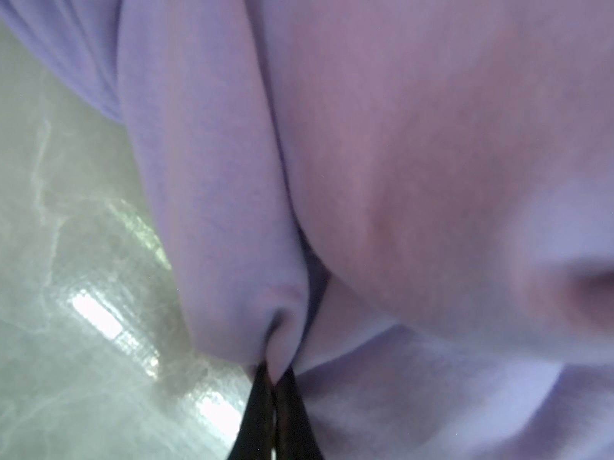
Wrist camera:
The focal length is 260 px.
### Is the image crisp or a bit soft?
A bit soft and blurry

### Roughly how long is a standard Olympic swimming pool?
50 metres

### Tell me the distance from the viewpoint to the point at x=76, y=283.
The depth is 7.8 centimeters.

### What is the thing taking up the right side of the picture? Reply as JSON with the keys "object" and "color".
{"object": "cloth", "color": "light purple"}

### Camera distance of the point at x=61, y=253?
7.6 centimeters from the camera.

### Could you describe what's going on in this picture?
A soft, light purple fabric fills most of the view, bunched up and draped in folds. At the bottom, dark gripper tips appear to be pinching part of it. Beneath it on the left is a shiny, pale grey-green surface with marble-like veins.

